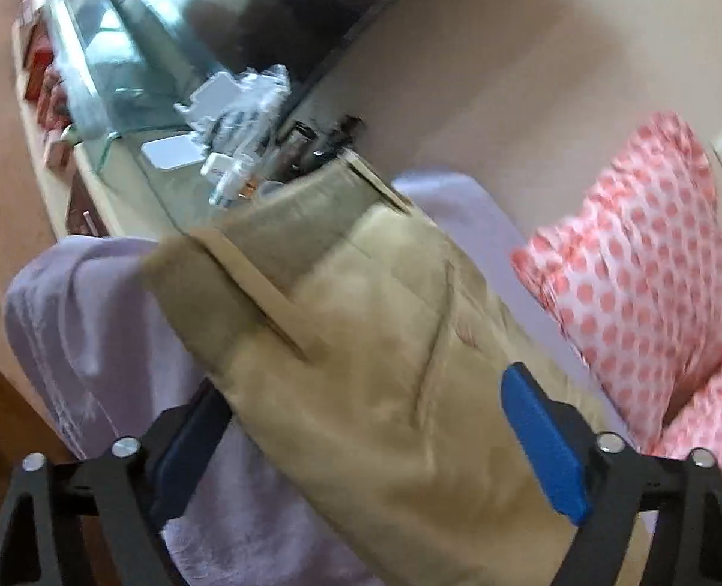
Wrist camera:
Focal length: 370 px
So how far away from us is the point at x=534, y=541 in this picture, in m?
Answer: 0.123 m
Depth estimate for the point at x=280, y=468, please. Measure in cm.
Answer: 9.1 cm
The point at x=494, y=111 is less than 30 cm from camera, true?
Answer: No
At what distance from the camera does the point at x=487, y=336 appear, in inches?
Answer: 7.6 in
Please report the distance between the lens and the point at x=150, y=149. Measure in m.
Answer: 0.510 m
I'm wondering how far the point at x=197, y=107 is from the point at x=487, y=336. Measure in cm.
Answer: 55.9 cm
